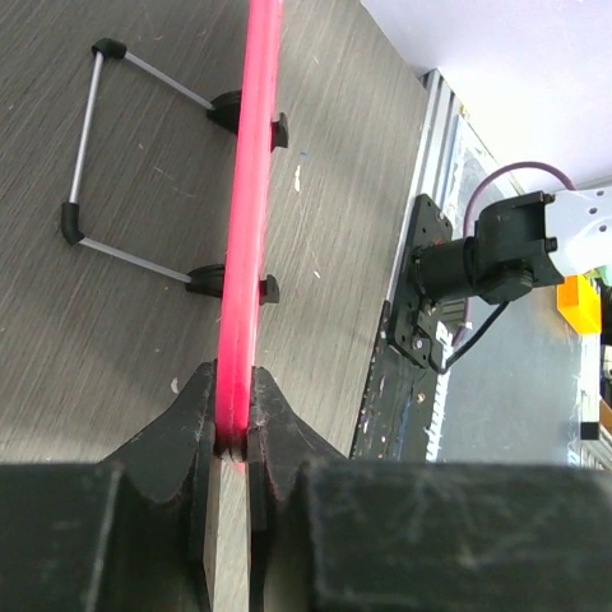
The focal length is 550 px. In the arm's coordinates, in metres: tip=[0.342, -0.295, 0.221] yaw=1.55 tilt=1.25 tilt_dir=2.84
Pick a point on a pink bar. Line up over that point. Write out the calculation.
Pink bar: at (237, 344)
Going straight down, the gripper lands at: (1, 420)
Offset right in the image ~ -0.029 m (measured in the arm's xy plane; from this camera angle, the point appears right of the landing spot)
Offset up in the image ~ -0.003 m
Image right, in the arm's axes = (cos(yaw), sin(yaw)) = (cos(1.55), sin(1.55)) = (0.021, 1.000)
Image up, in the arm's axes = (-sin(yaw), cos(yaw)) = (-1.000, 0.021)
Move = offset right * image right + offset up * image up = -0.029 * (0.021, 1.000) + (-0.003) * (-1.000, 0.021) = (0.002, -0.029) m
New position = tip + move = (0.342, -0.295) + (0.002, -0.029) = (0.344, -0.324) m
Distance to move = sqrt(0.002**2 + (-0.029)**2) = 0.029 m
Lined up before the move (within 0.02 m)? 0.029 >= 0.02, so no
